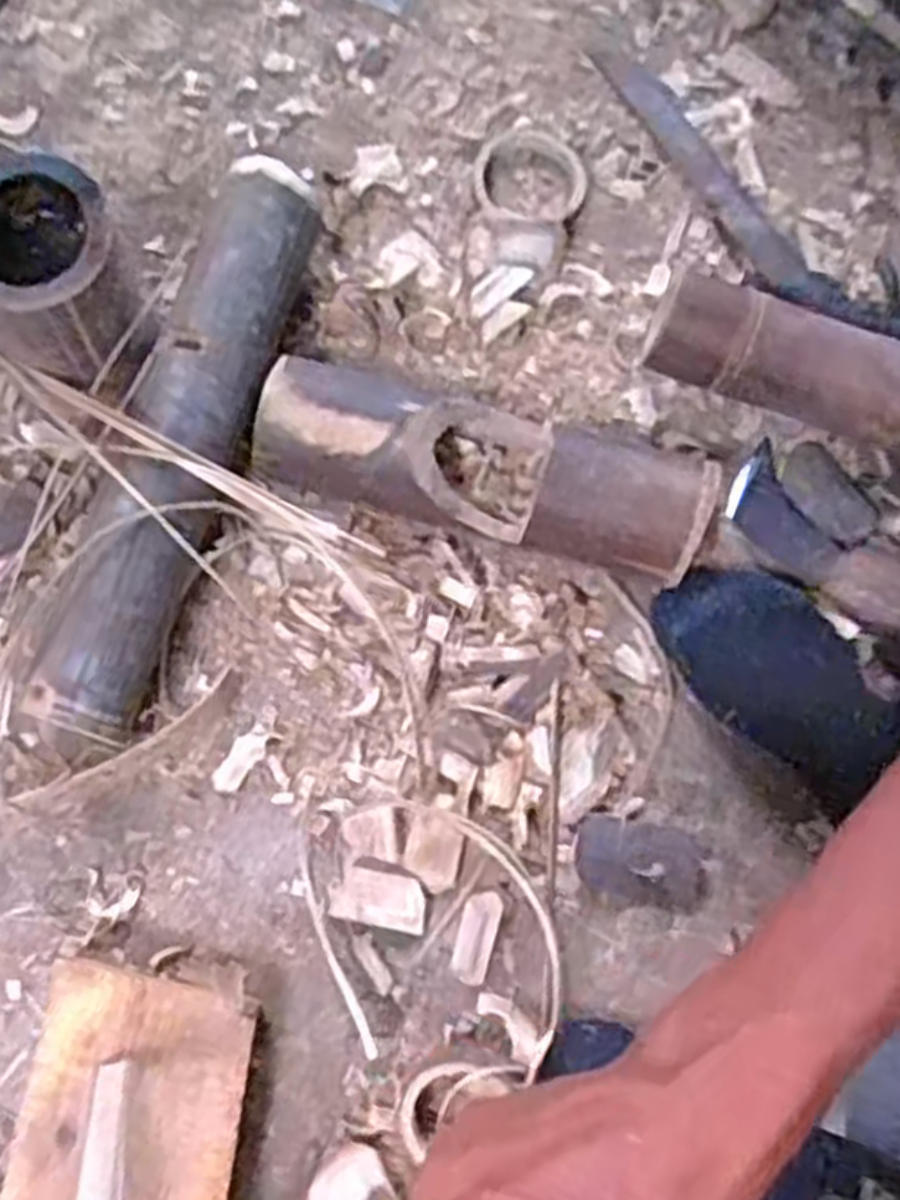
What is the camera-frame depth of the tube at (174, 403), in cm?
65.3
